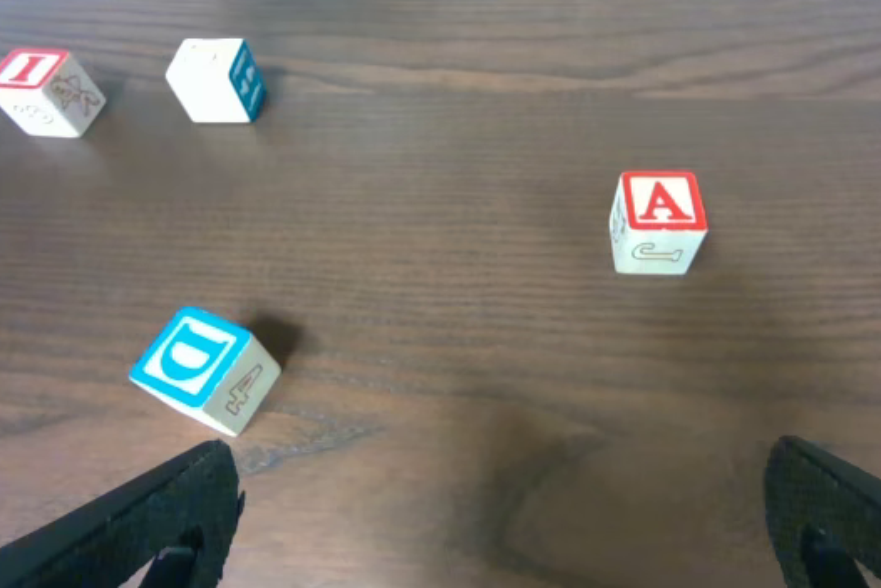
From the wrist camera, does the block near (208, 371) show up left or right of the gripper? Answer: left
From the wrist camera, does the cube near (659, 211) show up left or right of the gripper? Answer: right
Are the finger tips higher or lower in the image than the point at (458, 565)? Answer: higher
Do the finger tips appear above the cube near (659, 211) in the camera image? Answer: no
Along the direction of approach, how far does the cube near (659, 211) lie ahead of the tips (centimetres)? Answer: approximately 12.7 cm
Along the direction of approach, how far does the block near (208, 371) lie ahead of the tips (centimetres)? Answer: approximately 7.4 cm
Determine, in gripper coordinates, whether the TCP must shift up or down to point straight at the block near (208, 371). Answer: down
